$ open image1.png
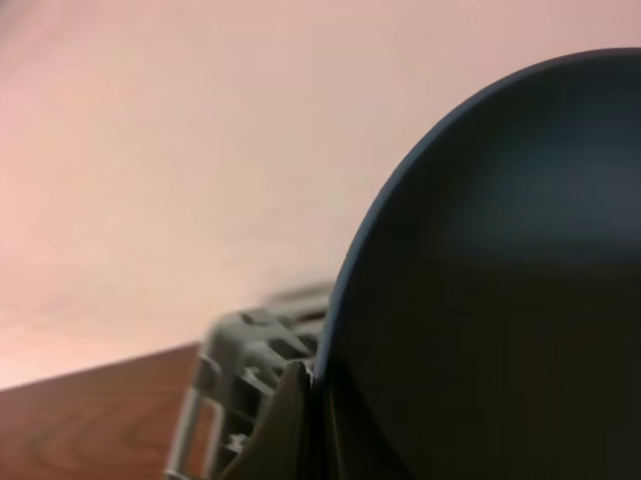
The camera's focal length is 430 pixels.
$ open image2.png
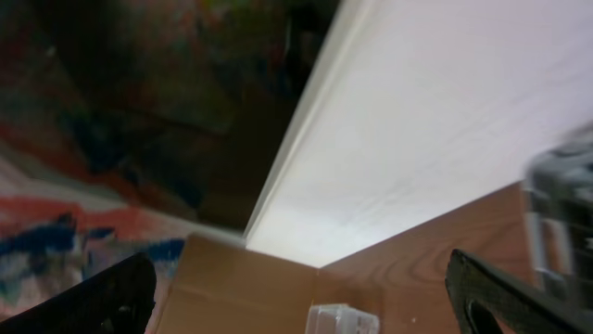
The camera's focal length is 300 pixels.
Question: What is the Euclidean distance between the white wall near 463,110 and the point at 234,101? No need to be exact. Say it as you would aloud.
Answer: Fifty-nine inches

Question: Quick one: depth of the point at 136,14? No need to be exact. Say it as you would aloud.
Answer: Seventy-three inches

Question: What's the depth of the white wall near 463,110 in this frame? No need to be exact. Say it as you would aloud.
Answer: Fifteen inches

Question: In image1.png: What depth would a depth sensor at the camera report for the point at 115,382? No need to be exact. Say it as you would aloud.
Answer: Twenty-three inches

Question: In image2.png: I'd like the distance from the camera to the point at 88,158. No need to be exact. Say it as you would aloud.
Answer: Fifty-five inches

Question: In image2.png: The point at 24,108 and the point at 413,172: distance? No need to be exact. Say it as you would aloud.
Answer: Seventy inches

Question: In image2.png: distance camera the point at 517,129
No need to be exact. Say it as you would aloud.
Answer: Sixteen inches

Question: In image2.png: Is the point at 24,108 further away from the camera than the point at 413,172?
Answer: Yes

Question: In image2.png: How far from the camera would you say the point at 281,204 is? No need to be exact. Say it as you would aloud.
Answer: Thirty-two inches

